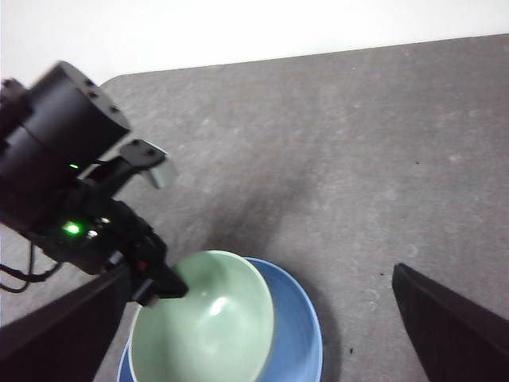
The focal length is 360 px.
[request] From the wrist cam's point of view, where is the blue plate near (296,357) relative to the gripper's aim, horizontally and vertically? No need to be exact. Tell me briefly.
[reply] Approximately 3 cm to the right and 19 cm down.
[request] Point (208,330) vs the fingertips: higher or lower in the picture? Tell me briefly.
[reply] In the picture, point (208,330) appears lower than the fingertips.
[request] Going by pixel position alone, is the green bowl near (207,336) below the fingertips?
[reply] Yes.
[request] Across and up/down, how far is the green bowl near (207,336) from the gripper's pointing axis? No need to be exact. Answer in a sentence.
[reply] Aligning the claw with the green bowl near (207,336) in the gripper's frame takes 5 cm to the left and 18 cm down.
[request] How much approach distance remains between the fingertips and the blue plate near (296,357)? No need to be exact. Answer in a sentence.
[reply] That'd be 15 cm.
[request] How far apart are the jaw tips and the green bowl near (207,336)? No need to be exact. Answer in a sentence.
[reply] I'd put it at 25 cm.
